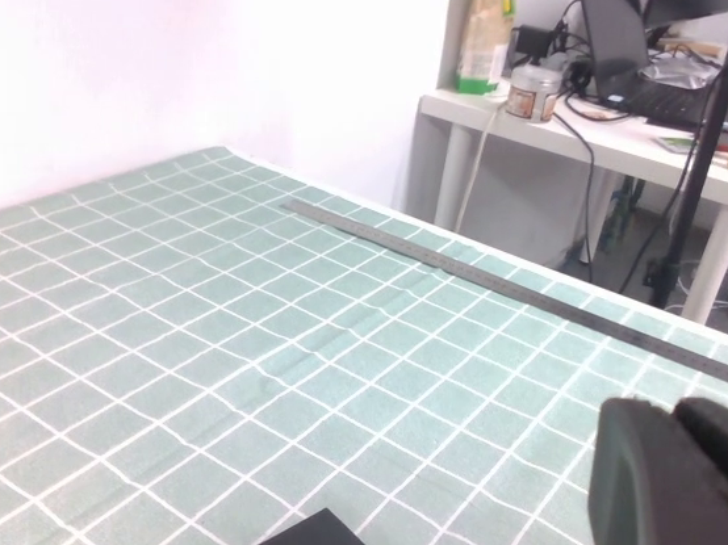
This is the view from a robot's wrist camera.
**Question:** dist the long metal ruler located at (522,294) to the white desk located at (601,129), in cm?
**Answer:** 63.4 cm or so.

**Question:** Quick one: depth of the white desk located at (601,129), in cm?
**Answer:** Roughly 126.2 cm from the viewpoint.

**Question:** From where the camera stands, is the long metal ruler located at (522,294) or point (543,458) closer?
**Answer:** It looks like point (543,458) is nearer.

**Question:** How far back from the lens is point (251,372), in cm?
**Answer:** It's 57.6 cm away.

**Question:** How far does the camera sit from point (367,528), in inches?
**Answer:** That's 18.1 in.

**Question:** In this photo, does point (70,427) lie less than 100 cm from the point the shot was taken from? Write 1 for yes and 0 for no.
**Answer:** 1

